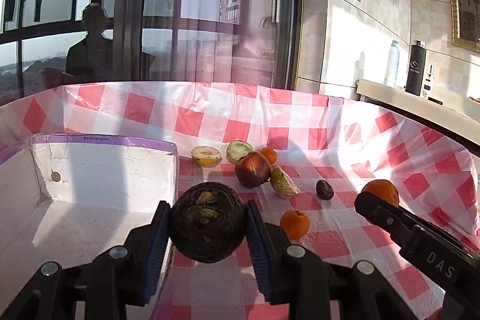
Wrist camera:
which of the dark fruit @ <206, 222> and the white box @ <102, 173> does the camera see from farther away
The white box.
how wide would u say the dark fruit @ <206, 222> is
4 cm.
